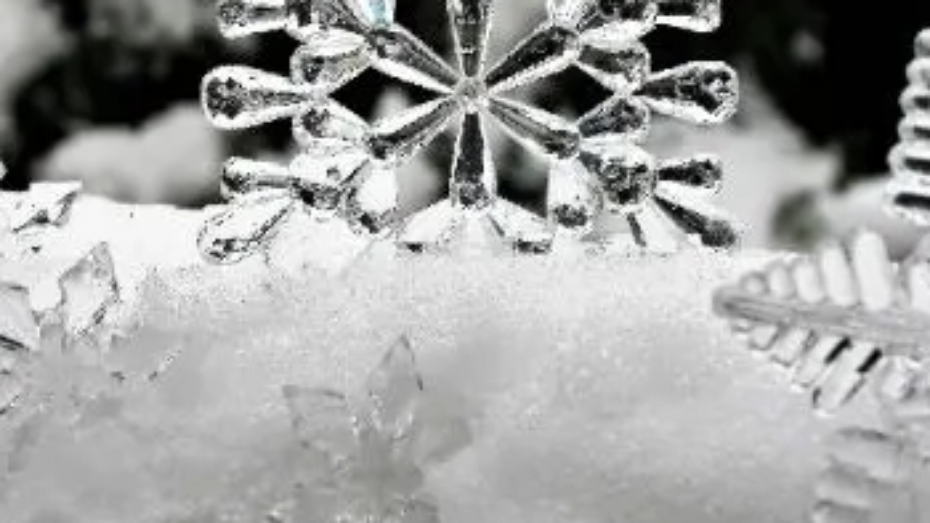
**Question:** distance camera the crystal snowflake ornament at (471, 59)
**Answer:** roughly 60.3 centimeters

